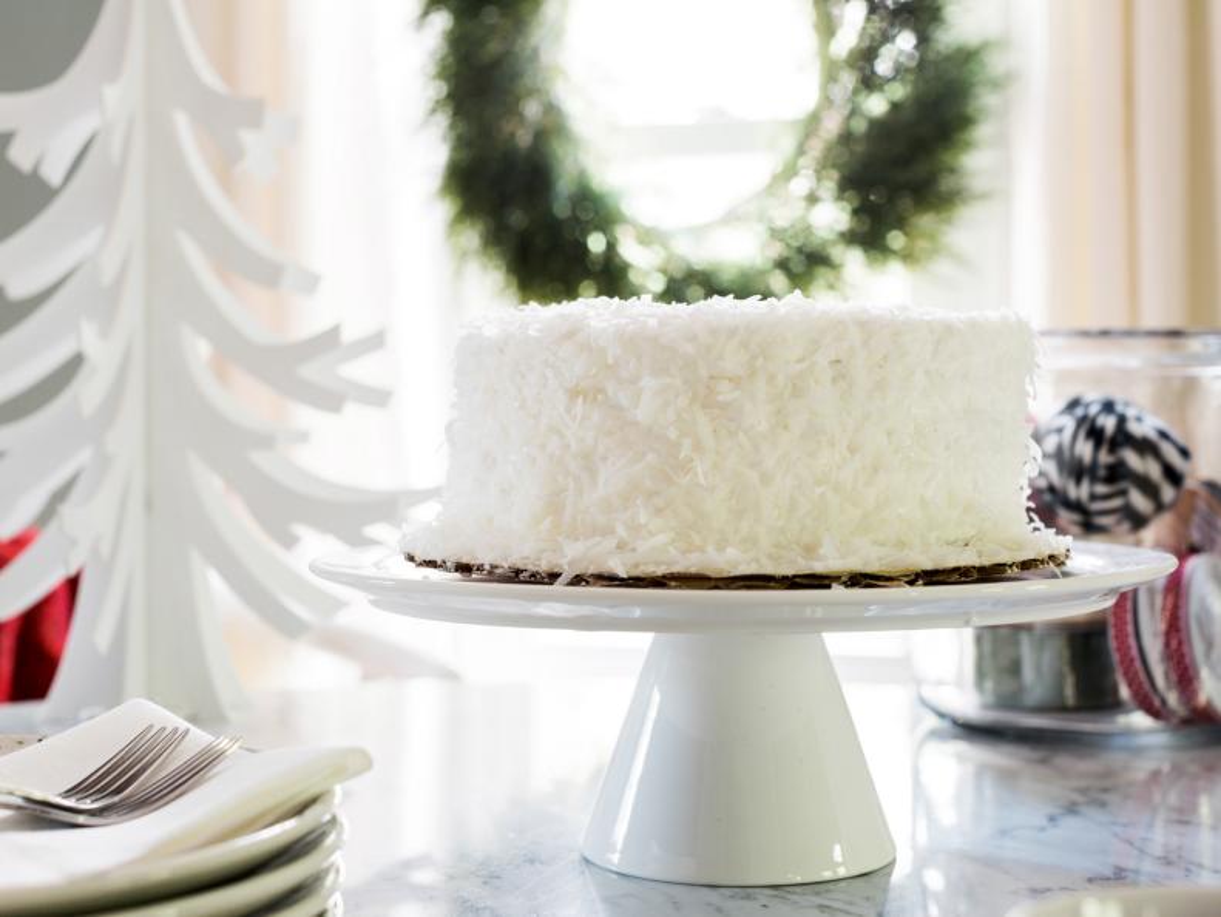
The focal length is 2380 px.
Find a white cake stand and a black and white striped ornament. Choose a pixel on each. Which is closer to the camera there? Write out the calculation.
White cake stand: pixel (744, 703), depth: about 87.8 cm
Black and white striped ornament: pixel (1109, 465), depth: about 108.6 cm
Compare the depths: 87.8 < 108.6
Closer: white cake stand
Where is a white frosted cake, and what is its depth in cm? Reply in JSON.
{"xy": [737, 440], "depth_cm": 86.1}
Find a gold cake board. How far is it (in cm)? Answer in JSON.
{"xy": [741, 579], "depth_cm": 84.0}
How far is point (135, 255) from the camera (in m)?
1.173
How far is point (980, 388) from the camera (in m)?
0.911
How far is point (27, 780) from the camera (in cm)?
74.0
